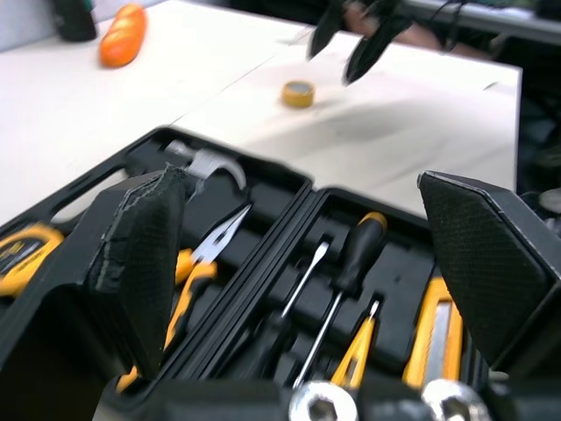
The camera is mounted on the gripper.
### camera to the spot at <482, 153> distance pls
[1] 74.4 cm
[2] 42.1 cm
[2] 42.1 cm

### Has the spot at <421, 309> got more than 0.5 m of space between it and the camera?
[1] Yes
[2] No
[2] No

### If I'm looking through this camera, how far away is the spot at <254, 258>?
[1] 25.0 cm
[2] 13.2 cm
[1] 25.0 cm

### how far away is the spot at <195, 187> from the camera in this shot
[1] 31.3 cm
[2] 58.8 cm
[1] 31.3 cm

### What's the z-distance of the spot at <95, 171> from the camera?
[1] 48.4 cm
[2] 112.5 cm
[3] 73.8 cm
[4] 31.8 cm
[4] 31.8 cm

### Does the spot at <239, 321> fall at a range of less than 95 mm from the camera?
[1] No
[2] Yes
[1] No

